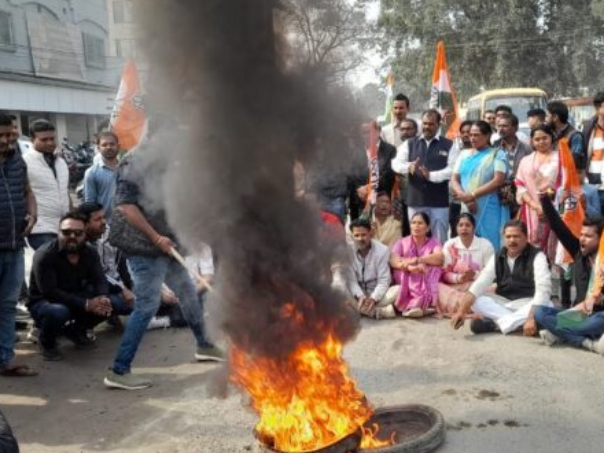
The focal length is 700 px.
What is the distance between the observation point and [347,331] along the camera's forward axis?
427cm

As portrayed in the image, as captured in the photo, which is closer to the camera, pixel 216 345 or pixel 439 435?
pixel 439 435

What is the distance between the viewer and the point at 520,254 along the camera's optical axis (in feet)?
22.2

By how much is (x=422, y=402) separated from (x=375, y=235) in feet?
12.0

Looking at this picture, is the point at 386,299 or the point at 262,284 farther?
the point at 386,299

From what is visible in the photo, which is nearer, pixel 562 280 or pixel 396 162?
pixel 562 280

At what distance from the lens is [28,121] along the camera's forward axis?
2858 centimetres

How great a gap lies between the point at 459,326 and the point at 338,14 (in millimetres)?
3383

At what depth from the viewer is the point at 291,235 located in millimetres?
4076

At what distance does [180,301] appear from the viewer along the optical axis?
5.84 metres

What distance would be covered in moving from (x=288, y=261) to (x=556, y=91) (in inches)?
1380

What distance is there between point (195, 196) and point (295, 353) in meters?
1.06

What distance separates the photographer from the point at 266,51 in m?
3.89

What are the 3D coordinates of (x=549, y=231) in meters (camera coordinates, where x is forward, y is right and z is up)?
(7.28, 2.66, -0.05)

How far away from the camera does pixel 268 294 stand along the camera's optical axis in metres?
4.04

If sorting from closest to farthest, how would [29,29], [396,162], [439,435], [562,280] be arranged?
[439,435] → [562,280] → [396,162] → [29,29]

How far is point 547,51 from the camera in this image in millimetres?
33880

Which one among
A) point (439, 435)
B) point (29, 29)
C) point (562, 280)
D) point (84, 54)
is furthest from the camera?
point (29, 29)

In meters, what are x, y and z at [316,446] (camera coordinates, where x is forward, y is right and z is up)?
(3.80, 0.08, -1.19)

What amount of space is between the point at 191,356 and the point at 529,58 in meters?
32.0

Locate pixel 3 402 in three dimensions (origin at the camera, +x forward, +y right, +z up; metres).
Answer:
(5.35, -2.16, -1.29)

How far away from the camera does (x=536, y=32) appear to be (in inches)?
1321

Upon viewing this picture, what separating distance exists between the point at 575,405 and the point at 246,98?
114 inches
